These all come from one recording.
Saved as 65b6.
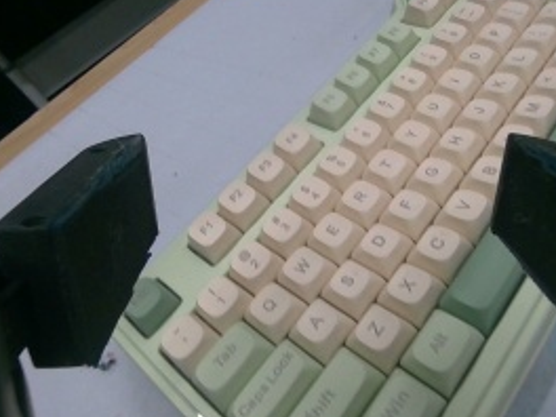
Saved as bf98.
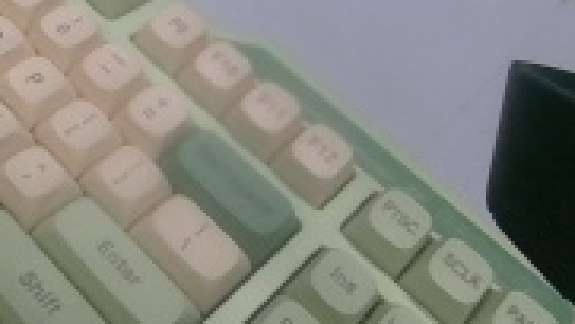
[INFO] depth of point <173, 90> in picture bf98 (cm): 19.8
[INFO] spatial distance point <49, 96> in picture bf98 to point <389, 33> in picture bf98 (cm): 17.8
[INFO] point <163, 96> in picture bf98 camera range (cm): 18.8
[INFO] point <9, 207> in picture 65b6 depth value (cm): 33.8
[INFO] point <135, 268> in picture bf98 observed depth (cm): 15.9
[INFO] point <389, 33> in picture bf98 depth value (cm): 31.3
